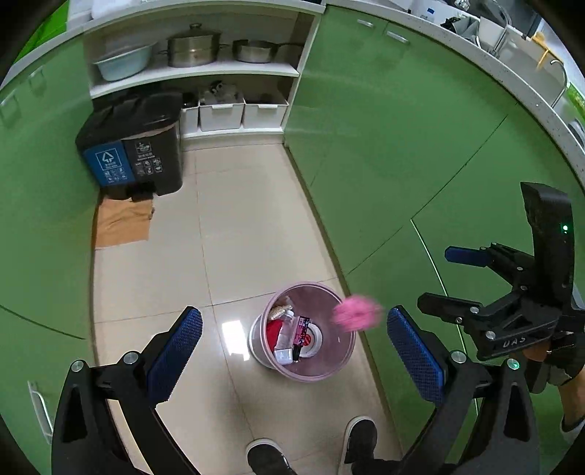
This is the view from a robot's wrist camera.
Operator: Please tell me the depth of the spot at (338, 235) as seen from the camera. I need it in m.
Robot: Roughly 0.77 m
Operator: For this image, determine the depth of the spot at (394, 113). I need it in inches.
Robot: Roughly 17 in
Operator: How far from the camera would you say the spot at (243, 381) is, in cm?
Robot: Roughly 58 cm
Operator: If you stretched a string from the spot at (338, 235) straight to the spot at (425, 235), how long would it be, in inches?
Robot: Roughly 15 in
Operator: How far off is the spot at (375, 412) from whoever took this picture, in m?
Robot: Roughly 0.60 m
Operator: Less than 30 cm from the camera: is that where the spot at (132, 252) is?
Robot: No
